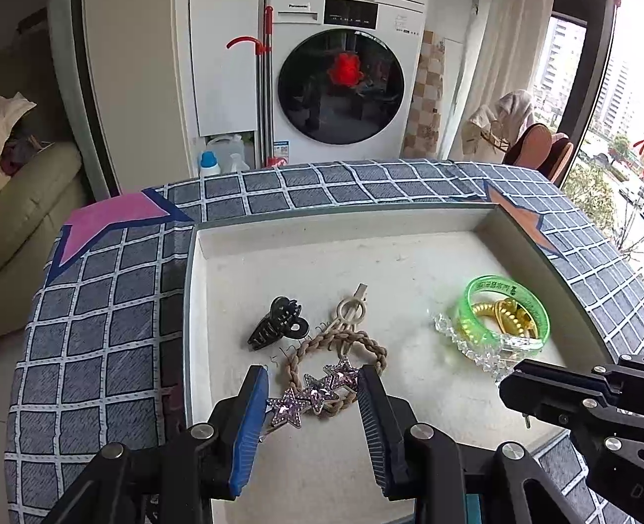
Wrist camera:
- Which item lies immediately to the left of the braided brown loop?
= A small glossy black hair clip lies immediately to the left of the braided loop.
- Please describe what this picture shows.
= A black two-jawed gripper is positioned over a shallow tray of assorted accessories on a table with a checked cloth, with a room and a window in the background.
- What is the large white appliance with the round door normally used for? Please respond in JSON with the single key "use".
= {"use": "washing clothes"}
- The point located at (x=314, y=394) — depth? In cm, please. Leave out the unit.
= 12.4
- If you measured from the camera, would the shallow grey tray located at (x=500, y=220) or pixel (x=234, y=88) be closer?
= shallow grey tray located at (x=500, y=220)
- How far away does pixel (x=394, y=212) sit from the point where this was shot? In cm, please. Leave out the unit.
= 25.5
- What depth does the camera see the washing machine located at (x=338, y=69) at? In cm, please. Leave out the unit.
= 98.0
